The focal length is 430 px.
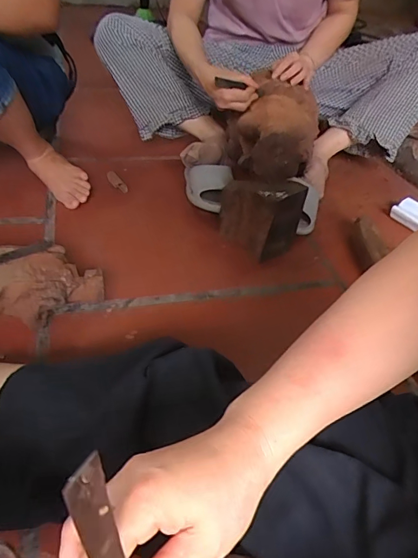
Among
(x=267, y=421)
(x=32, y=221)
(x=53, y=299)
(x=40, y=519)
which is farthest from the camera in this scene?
(x=32, y=221)

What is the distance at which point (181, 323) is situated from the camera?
0.704 meters

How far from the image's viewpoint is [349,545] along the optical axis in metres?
0.316

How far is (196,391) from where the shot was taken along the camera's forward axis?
41.0 centimetres

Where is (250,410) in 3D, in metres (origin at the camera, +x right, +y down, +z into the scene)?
(0.027, 0.085, 0.277)

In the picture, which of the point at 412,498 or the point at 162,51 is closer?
the point at 412,498

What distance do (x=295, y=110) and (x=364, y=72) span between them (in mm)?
244

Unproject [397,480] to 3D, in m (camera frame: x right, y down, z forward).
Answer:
(0.137, 0.147, 0.311)

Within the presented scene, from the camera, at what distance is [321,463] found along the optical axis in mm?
333

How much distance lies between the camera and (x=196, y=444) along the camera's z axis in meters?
0.266

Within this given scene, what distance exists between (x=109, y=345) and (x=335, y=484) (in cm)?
39.7

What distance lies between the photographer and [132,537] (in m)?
0.224

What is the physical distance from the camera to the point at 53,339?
0.629 metres

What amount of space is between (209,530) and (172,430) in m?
0.152

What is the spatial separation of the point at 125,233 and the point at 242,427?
24.47 inches

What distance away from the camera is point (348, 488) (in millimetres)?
321

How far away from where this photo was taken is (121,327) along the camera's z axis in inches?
26.64

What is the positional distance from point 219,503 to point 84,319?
18.94 inches

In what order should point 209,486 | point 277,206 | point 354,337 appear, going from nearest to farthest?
point 209,486
point 354,337
point 277,206

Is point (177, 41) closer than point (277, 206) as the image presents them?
No

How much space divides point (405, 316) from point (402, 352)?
0.086ft

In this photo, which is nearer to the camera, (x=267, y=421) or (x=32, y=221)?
(x=267, y=421)

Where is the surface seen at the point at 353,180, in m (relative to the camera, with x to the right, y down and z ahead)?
(0.388, -0.264, 1.149)
